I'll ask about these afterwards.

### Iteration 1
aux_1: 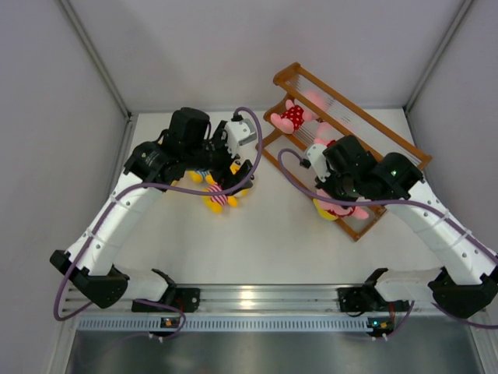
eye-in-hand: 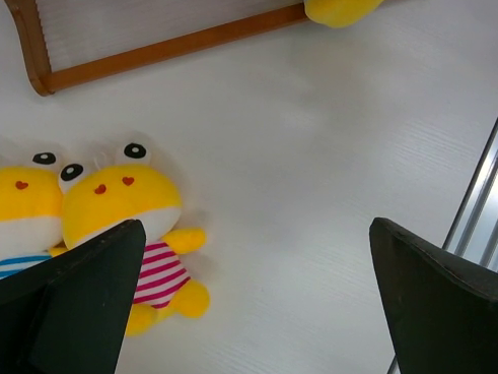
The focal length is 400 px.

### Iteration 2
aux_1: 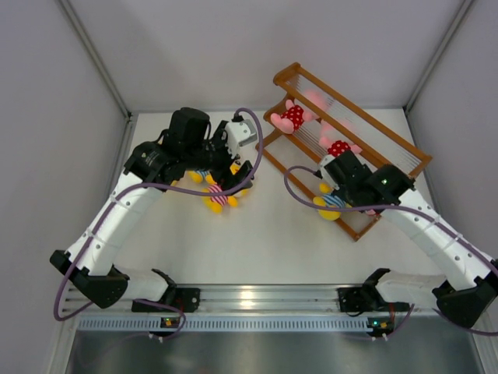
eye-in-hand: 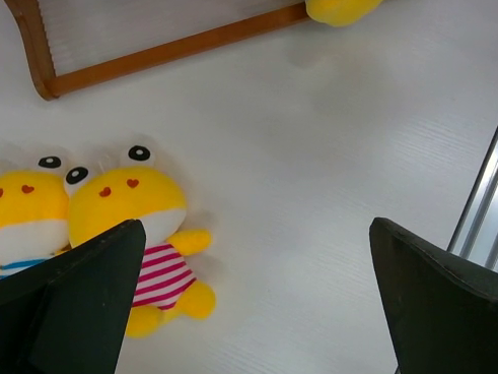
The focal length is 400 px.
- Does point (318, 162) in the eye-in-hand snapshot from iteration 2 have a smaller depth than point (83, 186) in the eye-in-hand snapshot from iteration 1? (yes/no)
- no
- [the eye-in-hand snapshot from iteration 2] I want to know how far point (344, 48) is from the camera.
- approximately 467 millimetres
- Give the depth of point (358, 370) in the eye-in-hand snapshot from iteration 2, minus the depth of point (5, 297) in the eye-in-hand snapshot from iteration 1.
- 364 millimetres
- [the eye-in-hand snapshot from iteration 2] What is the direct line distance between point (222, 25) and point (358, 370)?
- approximately 429 millimetres
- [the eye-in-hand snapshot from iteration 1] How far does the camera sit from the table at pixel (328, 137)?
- approximately 461 millimetres
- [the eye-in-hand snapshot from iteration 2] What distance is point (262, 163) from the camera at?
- approximately 463 millimetres
